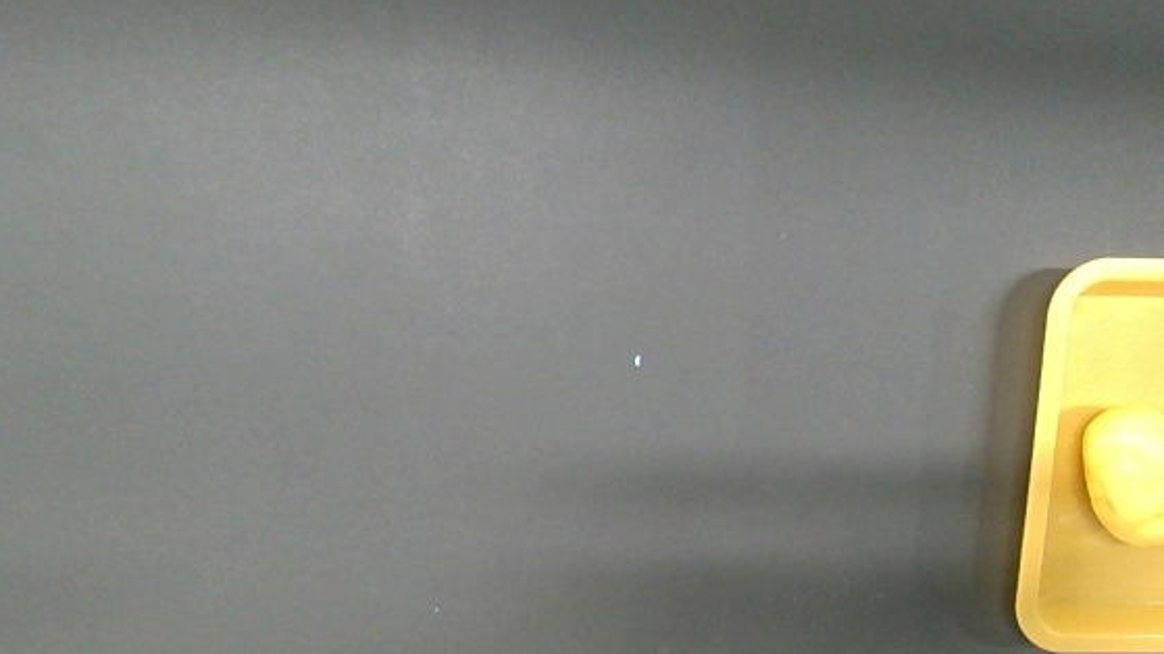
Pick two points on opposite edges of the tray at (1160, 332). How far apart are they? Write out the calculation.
Real size ≈ 26.3 cm
Opposite edges: (1137, 261), (1137, 650)
Size in pixels = 650 - 261 = 389 px
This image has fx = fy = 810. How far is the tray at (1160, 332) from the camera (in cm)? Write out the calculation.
Distance = focal length × real size / size in pixels = 810 × 26.3 / 389 = 54.8 cm
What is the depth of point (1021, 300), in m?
0.53
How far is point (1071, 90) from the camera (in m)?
0.51
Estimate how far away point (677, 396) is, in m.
0.54
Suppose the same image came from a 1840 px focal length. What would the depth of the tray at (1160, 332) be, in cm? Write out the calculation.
Distance = focal length × real size / size in pixels = 1840 × 26.3 / 389 = 124.4 cm
